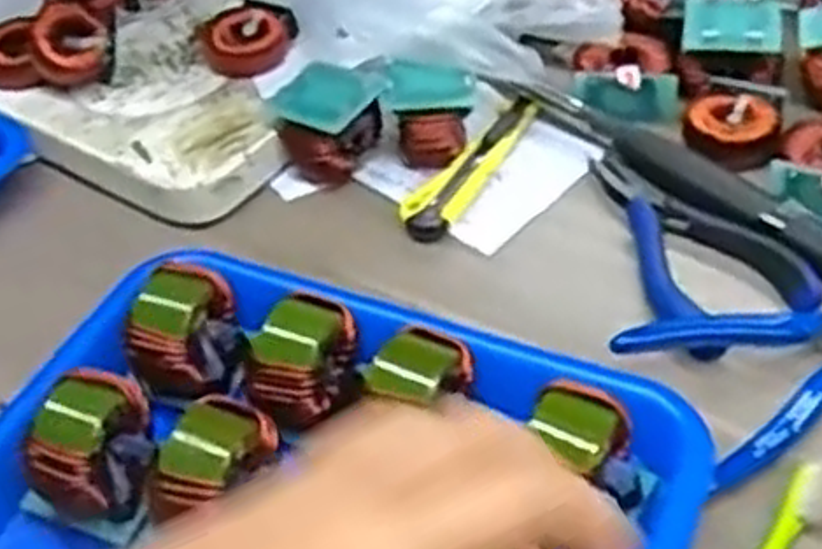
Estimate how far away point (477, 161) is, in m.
0.556
